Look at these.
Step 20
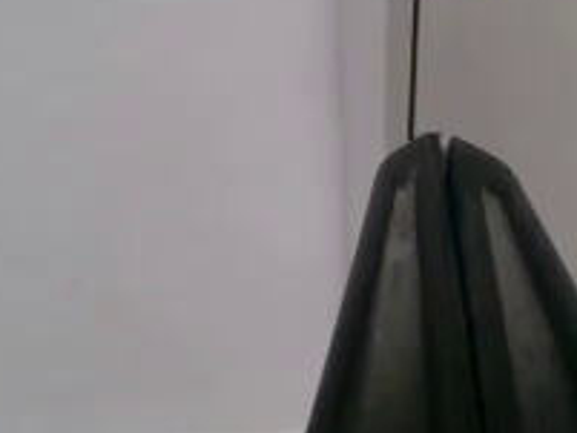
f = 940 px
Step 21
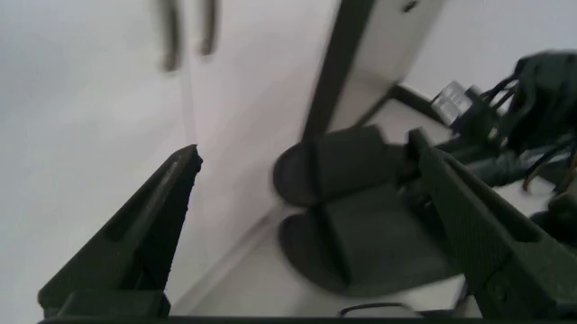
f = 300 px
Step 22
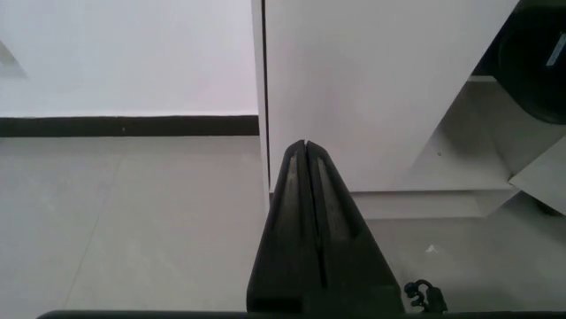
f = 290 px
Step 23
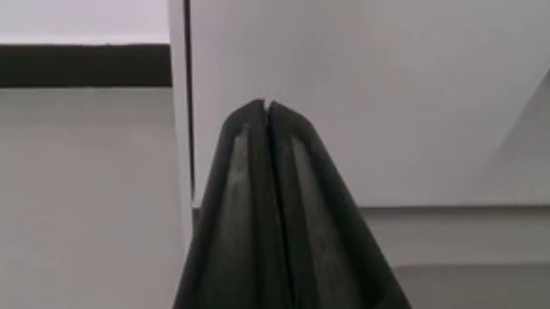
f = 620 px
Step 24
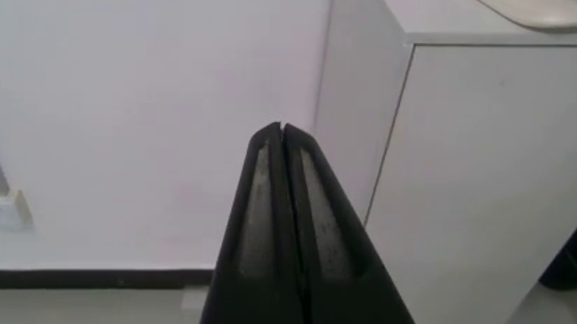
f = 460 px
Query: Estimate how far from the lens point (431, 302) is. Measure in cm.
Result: 56.1cm
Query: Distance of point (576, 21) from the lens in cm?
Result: 33.0cm
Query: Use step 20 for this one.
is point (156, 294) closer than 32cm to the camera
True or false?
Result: false
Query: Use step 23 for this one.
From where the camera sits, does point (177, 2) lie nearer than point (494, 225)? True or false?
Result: true
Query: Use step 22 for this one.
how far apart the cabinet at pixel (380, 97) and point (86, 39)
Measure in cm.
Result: 52.5cm
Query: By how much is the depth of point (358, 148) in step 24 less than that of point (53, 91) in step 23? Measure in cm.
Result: 22.9cm
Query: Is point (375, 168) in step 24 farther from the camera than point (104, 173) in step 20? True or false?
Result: false
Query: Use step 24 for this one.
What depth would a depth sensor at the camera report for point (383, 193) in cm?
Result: 41.9cm
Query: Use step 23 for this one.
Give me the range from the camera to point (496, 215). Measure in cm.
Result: 62.0cm
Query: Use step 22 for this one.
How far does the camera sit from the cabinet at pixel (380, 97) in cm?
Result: 32.8cm
